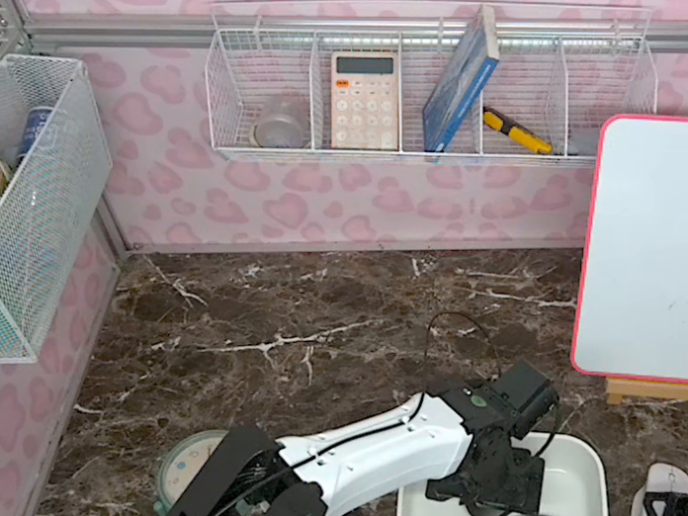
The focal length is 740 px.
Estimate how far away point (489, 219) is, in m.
1.239
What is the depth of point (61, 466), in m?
0.987
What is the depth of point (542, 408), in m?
0.750
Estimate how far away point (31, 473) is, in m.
1.027
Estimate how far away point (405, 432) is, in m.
0.602
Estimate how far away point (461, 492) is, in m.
0.819
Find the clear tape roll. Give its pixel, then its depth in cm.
(274, 131), 99.2 cm
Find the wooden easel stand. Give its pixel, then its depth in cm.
(617, 388), 101.5 cm
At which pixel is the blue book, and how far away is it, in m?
(455, 97), 0.914 m
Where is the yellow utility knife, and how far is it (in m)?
(495, 120), 1.002 m
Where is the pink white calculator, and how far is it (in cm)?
(365, 108), 96.8 cm
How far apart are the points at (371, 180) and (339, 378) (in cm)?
32.6
